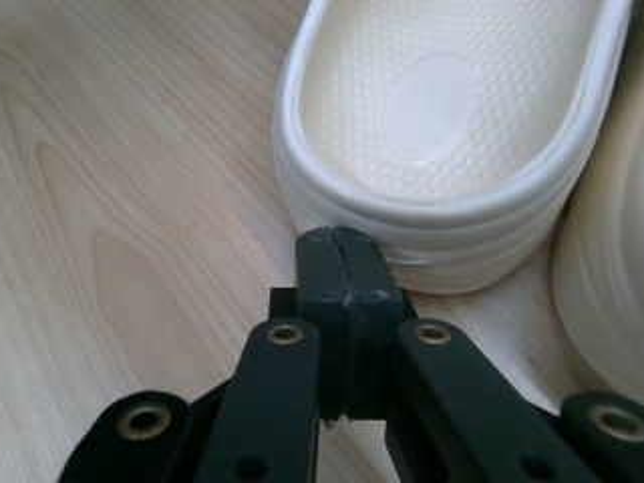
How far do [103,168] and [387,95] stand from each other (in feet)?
0.39

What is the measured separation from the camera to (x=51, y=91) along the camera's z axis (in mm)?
196

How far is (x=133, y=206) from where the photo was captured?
162 mm

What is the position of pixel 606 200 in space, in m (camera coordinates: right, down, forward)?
(0.071, -0.010, 0.114)

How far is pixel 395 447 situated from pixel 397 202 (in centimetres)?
4.8

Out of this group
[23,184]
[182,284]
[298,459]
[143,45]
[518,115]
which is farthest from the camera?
[143,45]

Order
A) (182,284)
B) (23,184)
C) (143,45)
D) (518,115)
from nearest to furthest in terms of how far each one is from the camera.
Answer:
(518,115) < (182,284) < (23,184) < (143,45)

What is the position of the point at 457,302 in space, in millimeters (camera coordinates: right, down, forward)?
(41, 19, 135)

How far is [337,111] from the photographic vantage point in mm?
123

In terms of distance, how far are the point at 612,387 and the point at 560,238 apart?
0.04 m

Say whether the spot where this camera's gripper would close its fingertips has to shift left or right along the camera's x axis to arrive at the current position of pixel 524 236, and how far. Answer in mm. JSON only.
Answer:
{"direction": "right", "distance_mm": 53}

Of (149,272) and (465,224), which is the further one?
(149,272)

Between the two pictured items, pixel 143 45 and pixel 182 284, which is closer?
pixel 182 284

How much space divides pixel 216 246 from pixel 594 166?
11.4 centimetres

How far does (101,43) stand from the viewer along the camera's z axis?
207mm

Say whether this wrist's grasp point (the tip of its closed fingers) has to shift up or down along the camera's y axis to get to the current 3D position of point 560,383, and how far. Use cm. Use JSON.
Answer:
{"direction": "down", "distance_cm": 3.1}

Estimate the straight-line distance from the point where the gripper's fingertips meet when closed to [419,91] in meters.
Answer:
0.06

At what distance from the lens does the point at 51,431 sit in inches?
5.04

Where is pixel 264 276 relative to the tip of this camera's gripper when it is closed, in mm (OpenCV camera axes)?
(-21, 3, 32)

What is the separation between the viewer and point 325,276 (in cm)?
8.6

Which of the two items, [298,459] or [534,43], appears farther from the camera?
[534,43]

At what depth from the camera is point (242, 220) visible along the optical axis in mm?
155

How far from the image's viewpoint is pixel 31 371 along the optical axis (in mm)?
137

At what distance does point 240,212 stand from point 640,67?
12.2 centimetres

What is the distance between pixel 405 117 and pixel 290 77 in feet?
0.11

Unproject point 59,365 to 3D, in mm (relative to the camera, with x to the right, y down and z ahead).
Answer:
(-86, 41, 137)

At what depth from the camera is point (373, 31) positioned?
0.14 m
